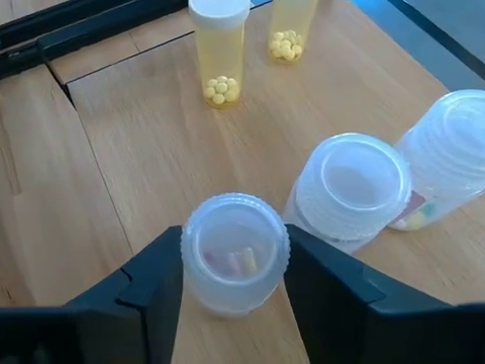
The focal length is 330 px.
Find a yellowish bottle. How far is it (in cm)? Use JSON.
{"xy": [292, 16], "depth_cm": 17.8}
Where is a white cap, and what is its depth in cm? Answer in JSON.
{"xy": [215, 14], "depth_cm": 13.5}
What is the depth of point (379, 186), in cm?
10.0
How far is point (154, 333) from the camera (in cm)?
6.6
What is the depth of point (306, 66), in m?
0.199
